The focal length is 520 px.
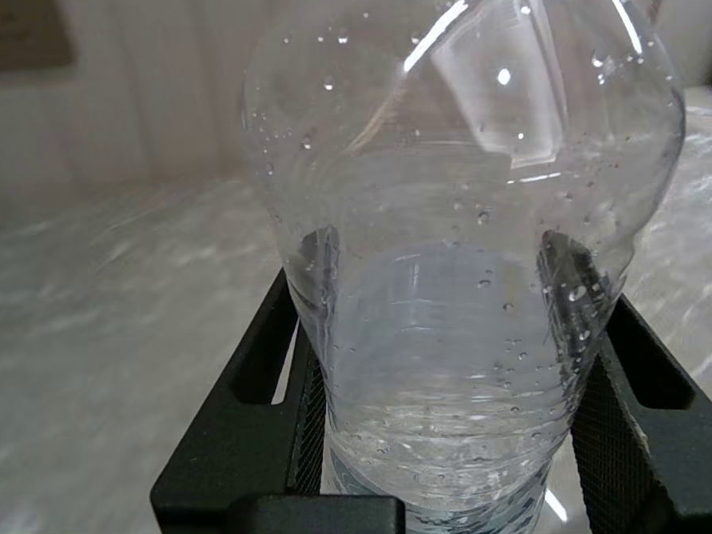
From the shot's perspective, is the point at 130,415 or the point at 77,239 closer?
the point at 130,415

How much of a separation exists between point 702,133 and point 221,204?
28.12 inches

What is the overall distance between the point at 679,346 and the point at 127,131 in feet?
1.86

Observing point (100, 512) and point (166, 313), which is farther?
point (166, 313)

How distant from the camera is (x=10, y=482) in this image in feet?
1.12

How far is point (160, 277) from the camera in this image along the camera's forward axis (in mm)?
513

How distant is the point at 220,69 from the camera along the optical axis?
0.57 meters

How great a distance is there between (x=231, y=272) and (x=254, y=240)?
58mm

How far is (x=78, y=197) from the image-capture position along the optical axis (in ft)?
1.88

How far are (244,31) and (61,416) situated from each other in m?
0.41

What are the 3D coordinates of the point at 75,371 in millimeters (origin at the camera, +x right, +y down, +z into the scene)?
(-216, 81, 417)

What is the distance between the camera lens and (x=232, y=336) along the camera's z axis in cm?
44.2

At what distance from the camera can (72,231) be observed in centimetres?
58.2

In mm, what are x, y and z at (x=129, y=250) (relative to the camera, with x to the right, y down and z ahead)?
(-231, -17, 552)

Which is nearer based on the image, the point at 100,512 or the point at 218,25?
the point at 100,512

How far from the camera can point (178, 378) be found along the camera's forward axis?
40.6 centimetres

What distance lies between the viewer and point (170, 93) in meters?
0.56

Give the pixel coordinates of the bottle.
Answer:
(459,241)
